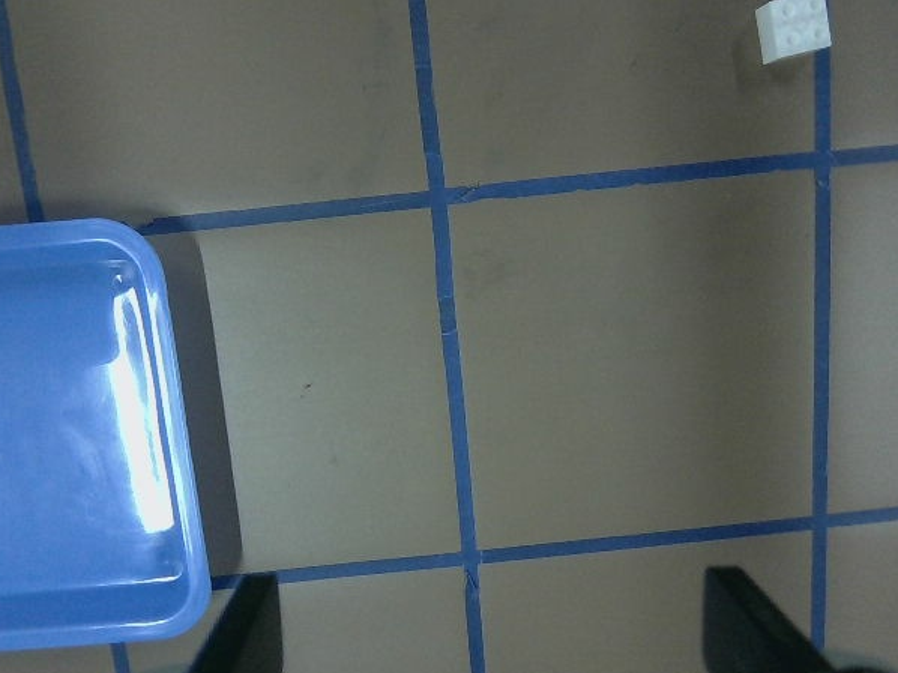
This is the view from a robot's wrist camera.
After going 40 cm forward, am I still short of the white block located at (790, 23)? No.
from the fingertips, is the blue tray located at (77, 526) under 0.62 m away Yes.
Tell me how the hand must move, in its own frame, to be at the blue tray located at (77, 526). 24.9 cm left / 10.1 cm down / 28.9 cm forward.
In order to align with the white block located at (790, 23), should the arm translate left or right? right
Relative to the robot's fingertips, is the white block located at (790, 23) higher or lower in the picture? Higher.
